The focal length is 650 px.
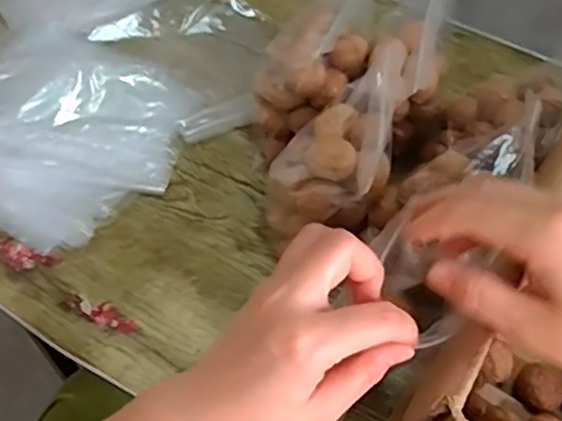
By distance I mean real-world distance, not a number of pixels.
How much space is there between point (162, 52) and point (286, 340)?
49.5cm

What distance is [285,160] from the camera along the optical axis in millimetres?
553

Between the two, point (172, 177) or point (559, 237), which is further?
point (172, 177)

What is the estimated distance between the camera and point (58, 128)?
0.65m

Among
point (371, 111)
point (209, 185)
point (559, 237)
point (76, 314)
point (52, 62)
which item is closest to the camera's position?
point (559, 237)

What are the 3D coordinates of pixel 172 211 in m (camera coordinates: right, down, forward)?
(-0.101, 0.002, 0.606)

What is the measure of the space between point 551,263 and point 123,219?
1.330 feet

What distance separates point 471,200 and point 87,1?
57.4 cm

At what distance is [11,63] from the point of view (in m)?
0.70

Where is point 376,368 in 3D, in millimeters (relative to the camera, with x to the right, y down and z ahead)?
(48, 81, 329)

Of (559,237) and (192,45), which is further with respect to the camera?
(192,45)

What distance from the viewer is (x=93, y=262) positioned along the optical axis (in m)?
0.57

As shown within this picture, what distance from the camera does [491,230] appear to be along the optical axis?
30.6 cm

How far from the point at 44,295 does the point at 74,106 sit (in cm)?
21.0

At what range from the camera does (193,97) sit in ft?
2.21

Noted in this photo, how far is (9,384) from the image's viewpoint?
1.33 m

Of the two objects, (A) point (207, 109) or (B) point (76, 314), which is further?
(A) point (207, 109)

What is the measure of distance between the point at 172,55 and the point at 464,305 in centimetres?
49.8

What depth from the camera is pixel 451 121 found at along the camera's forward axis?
59.4 cm

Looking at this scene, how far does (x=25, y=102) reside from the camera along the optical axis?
2.190 ft

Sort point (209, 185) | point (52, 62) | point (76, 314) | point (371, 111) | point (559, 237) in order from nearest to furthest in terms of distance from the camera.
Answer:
point (559, 237), point (371, 111), point (76, 314), point (209, 185), point (52, 62)

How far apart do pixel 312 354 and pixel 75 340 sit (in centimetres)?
30.0

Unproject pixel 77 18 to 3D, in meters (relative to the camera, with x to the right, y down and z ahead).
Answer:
(-0.226, -0.212, 0.732)
